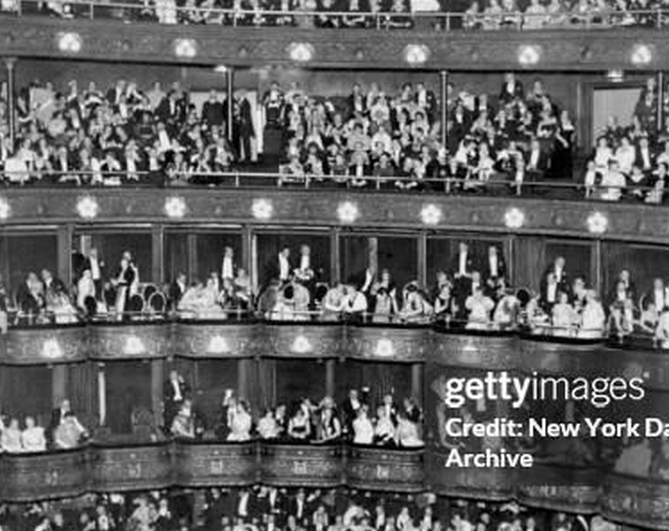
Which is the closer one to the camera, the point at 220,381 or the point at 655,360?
the point at 655,360

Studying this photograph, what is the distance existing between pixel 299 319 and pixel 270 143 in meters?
5.83

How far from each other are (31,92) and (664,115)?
17287 mm

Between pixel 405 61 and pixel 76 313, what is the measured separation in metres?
11.0

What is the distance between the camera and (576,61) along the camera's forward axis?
37162 millimetres

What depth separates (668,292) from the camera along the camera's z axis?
33827 mm

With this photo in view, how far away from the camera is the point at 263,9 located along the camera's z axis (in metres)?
38.9

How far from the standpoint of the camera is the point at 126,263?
37187 millimetres

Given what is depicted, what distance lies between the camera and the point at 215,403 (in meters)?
40.7

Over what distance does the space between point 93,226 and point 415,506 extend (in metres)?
11.5

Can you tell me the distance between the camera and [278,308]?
124ft

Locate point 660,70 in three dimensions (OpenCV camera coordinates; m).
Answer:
(8.01, -4.78, 35.67)

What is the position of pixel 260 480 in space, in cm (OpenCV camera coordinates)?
(-189, 547, 3693)

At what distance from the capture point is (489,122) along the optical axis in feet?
123

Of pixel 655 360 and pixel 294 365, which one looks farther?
pixel 294 365

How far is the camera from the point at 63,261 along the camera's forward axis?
3918cm

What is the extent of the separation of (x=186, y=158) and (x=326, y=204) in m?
3.88

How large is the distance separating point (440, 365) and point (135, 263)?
9148 millimetres

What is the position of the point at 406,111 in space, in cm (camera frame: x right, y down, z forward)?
(193, -410, 3872)

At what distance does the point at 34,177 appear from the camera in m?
37.0
